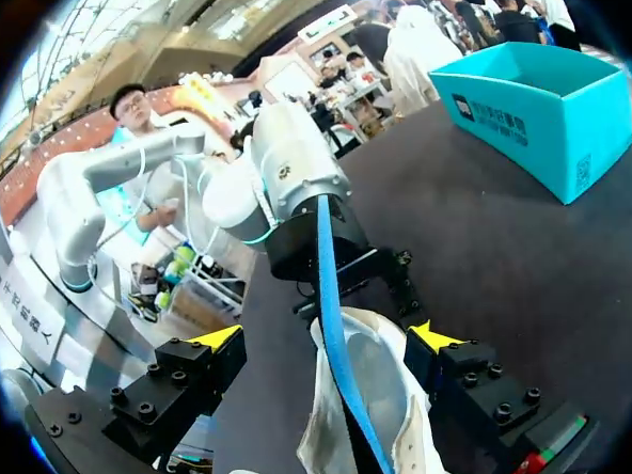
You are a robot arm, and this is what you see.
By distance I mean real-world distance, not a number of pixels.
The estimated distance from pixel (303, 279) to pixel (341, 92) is 8 ft.
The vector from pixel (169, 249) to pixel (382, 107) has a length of 7 ft.
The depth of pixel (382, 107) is 5 ft.
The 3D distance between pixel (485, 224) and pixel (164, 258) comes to 7 ft.
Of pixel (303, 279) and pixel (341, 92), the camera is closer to pixel (303, 279).
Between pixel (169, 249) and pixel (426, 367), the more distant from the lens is pixel (169, 249).
